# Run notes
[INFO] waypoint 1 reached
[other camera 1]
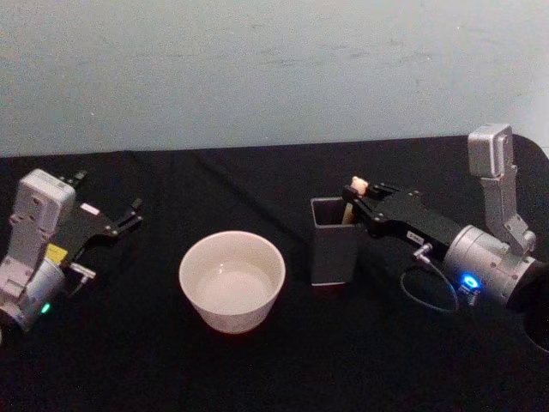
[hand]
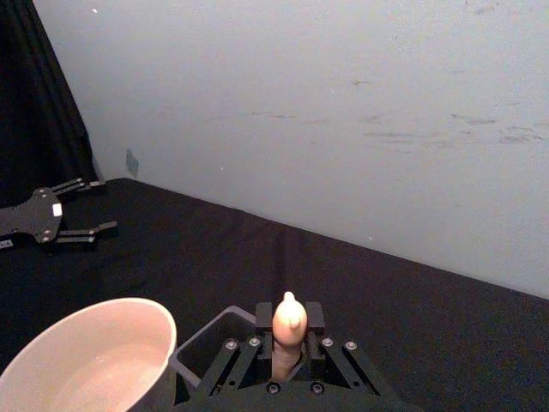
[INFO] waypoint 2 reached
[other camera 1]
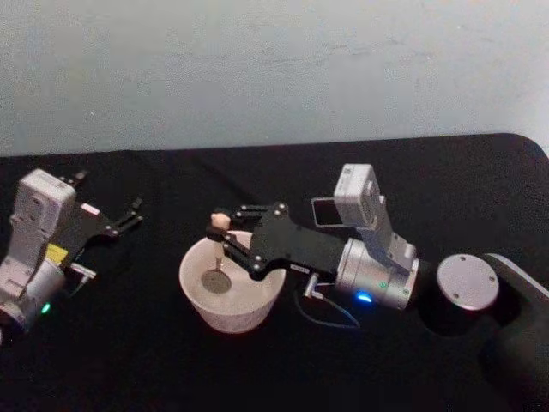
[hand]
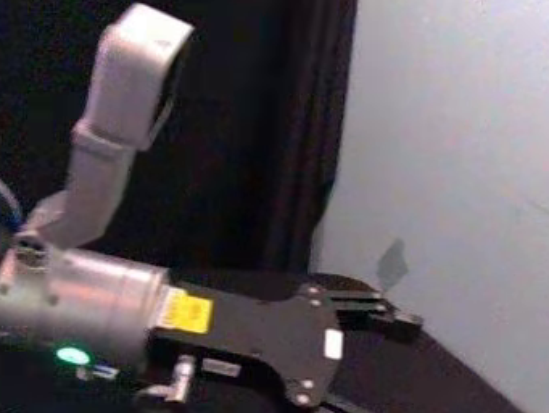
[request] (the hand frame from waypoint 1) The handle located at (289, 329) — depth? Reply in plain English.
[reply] Its depth is about 144mm.
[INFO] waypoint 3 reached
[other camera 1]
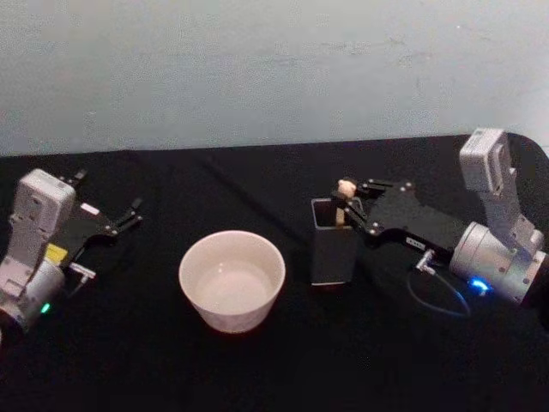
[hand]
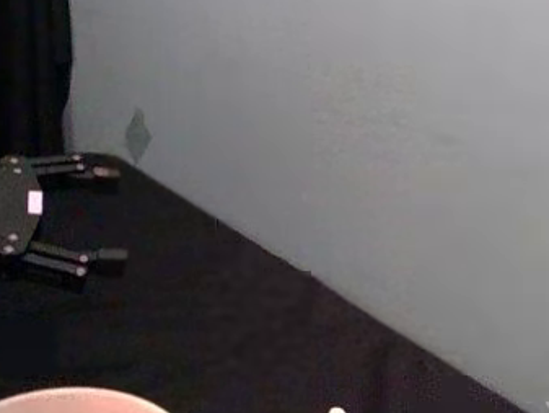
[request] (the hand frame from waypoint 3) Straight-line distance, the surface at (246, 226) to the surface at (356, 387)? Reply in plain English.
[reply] Straight line: 287mm.
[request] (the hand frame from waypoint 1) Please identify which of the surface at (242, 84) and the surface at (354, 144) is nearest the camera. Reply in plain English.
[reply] Closer: the surface at (354, 144)
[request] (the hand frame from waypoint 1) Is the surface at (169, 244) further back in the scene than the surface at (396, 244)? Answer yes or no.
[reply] yes
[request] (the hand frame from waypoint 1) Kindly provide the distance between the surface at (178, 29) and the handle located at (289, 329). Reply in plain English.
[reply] I get 542mm.
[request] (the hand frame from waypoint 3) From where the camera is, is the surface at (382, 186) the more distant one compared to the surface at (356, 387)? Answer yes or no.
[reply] yes
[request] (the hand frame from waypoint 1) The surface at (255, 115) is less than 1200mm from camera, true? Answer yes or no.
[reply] yes
